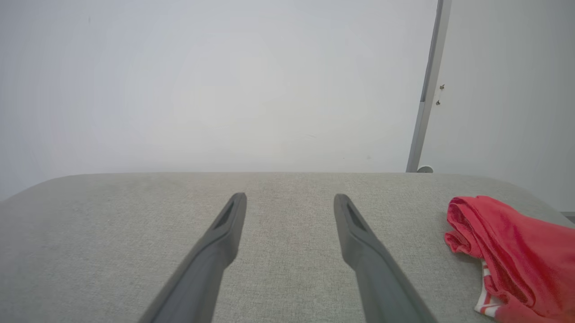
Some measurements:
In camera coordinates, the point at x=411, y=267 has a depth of two hundred twenty-six millimetres.
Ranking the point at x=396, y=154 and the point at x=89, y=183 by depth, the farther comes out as the point at x=396, y=154.
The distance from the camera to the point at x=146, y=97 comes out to five hundred seventy-six millimetres.
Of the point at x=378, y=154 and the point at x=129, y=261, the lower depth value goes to the point at x=129, y=261.
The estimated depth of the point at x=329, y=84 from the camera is five hundred thirty-one millimetres.
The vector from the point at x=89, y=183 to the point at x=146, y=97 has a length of two hundred forty-eight millimetres.
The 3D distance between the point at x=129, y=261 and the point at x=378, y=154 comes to five hundred seventy-two millimetres.
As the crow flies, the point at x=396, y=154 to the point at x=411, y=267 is four hundred twenty-six millimetres.
